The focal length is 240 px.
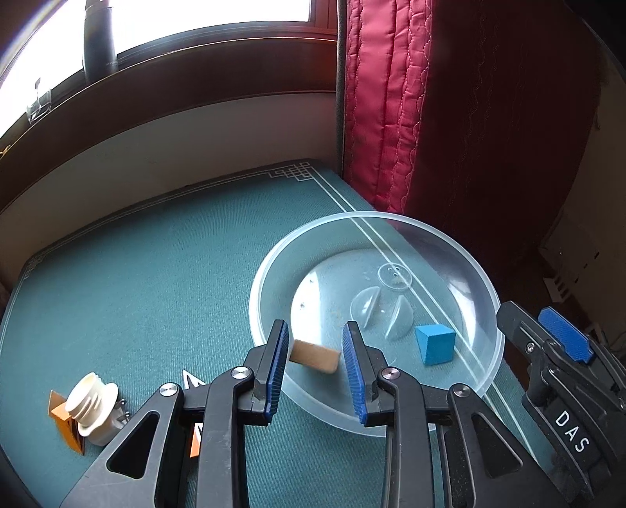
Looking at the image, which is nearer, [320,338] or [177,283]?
[320,338]

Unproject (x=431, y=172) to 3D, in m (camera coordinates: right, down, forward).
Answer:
(0.138, -0.108, 0.242)

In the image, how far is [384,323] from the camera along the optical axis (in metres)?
0.205

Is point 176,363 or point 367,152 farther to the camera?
point 367,152

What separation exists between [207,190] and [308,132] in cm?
22.4

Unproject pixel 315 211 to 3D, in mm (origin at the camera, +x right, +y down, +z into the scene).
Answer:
(4, -75, 332)

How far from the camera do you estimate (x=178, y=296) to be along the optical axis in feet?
0.740

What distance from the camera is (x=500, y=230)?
37.5cm

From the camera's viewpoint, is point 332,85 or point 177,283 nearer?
point 177,283

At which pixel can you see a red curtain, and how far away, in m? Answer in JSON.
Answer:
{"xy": [430, 117], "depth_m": 0.197}

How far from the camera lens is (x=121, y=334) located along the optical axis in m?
0.186

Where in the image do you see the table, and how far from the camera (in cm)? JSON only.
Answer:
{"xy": [148, 281], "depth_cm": 23.8}

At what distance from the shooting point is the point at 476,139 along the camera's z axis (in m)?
0.216

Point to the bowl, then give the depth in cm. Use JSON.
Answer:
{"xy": [270, 274], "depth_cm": 21.0}

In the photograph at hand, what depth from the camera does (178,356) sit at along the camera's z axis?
179 mm

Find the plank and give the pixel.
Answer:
(315, 356)

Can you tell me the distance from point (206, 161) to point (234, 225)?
186mm

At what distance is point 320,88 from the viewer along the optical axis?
0.364 metres

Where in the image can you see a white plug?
[91,406]

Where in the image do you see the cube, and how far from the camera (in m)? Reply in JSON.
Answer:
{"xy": [434, 344], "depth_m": 0.173}

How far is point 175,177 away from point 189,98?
0.503ft

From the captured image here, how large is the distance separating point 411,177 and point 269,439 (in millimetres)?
295

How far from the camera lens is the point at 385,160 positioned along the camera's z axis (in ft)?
0.931
